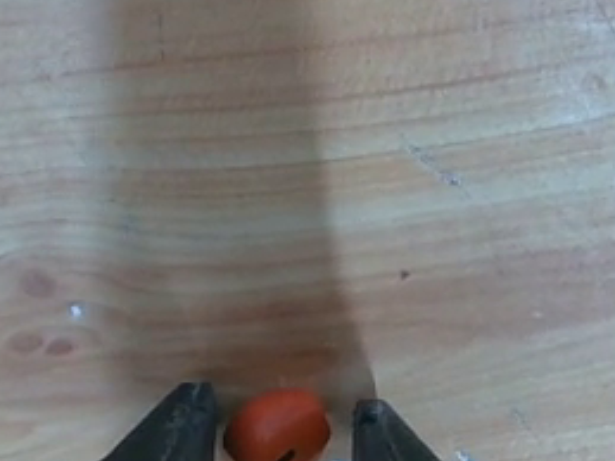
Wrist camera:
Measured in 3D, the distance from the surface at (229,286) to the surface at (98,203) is two centimetres.
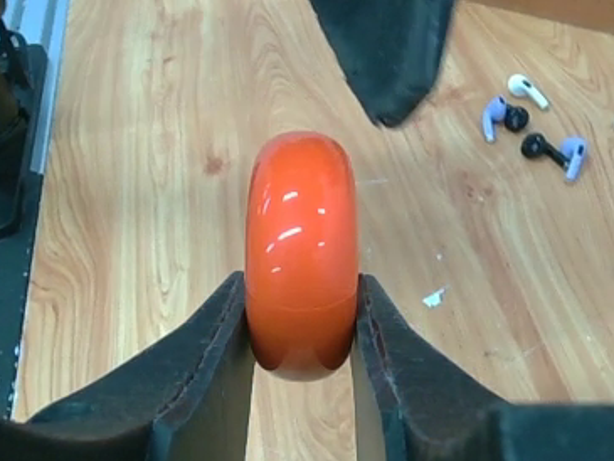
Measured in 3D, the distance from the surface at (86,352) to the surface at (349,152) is twenty centimetres.
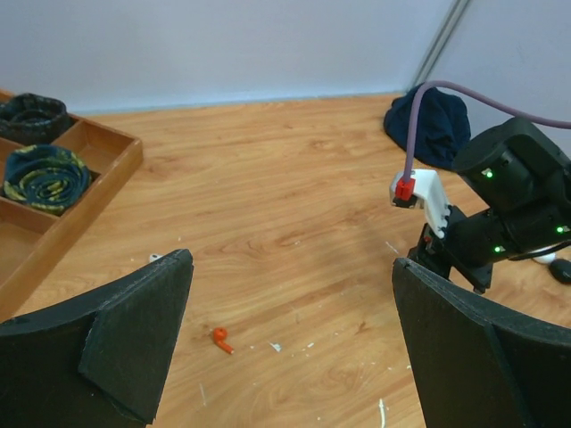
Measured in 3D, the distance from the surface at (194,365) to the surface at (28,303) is nineteen centimetres.
